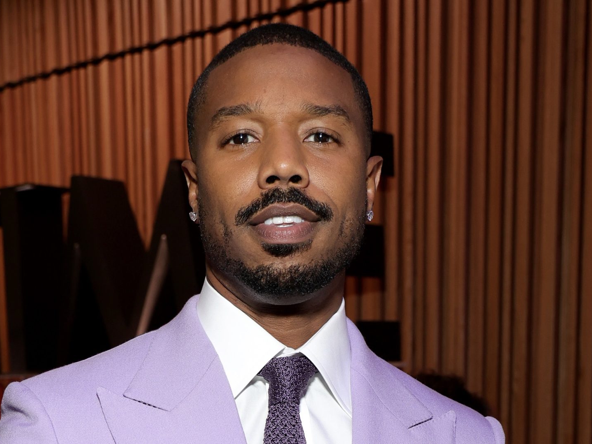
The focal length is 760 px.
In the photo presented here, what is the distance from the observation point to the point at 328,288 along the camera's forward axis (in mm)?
1312

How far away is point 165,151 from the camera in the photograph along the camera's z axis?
12.5 ft

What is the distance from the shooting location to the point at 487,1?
291cm

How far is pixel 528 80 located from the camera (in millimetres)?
2766

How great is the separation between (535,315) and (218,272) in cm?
174

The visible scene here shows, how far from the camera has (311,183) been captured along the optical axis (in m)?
1.24

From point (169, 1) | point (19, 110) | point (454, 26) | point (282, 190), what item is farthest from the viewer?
point (19, 110)

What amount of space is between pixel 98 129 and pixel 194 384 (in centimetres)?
313

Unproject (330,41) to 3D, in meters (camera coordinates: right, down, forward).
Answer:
(0.15, -0.79, 3.31)

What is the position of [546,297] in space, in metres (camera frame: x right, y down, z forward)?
(0.88, 0.26, 2.69)

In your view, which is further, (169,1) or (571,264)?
(169,1)

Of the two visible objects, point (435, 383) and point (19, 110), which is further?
point (19, 110)

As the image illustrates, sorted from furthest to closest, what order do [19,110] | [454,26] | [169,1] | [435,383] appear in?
[19,110]
[169,1]
[454,26]
[435,383]

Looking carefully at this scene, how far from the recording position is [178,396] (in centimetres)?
124

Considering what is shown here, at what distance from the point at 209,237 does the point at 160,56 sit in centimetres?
280

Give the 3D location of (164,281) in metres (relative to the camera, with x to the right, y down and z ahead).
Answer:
(-0.55, 0.25, 3.13)

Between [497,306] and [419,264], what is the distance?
0.35m

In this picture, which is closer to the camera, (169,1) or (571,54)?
(571,54)

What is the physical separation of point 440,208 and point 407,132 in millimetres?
336

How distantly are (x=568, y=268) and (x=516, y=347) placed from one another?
1.11 ft

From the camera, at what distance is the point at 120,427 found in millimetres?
1186

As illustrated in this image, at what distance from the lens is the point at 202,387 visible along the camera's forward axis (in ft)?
4.10

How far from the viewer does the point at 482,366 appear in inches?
112
